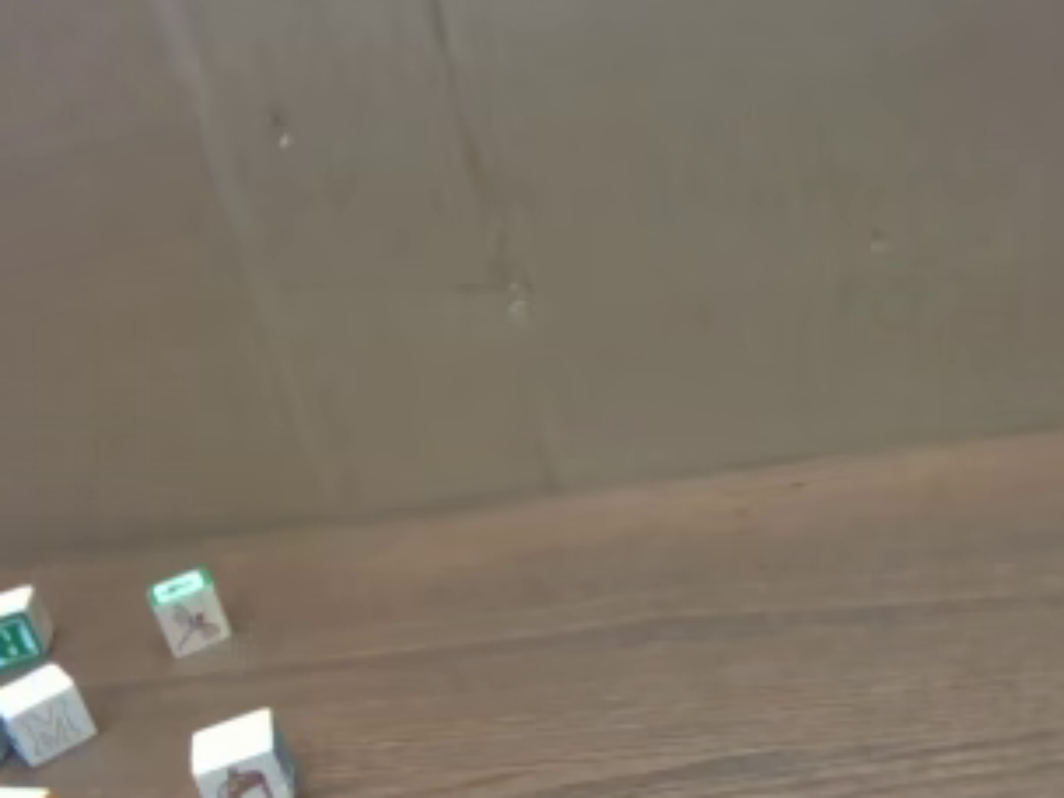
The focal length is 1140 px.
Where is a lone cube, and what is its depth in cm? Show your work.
Location: (232, 764)
Edges: (197, 788), (288, 753)
Apparent size = √((288 - 197)² + (788 - 753)²) = 97 px
True size ≈ 3.6 cm
Depth = focal length × true size / apparent size = 1140 × 3.6 / 97 = 42.3 cm
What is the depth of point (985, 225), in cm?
55.8
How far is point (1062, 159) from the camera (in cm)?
53.9
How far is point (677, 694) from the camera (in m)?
0.448
